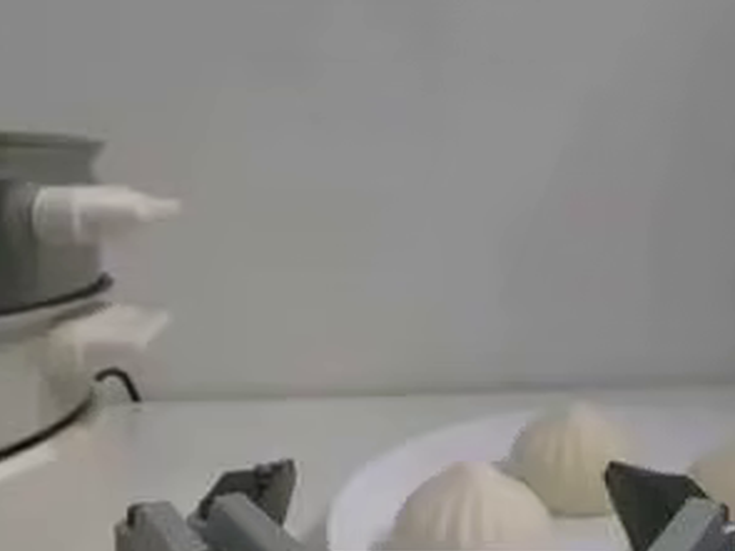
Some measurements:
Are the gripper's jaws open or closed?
The gripper's jaws are open, with a wide gap between them.
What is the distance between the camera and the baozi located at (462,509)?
357 millimetres
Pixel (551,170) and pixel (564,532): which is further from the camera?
Pixel (551,170)
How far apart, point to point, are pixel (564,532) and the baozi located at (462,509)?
99 millimetres
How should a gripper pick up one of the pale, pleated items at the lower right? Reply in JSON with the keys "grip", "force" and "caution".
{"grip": "close the jaws evenly on opposite sides", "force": "gentle", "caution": "it may be soft, so avoid squeezing it out of shape or bumping its neighbours"}
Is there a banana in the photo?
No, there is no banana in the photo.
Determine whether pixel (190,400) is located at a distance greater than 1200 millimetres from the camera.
No
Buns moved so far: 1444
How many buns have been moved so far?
1444 buns
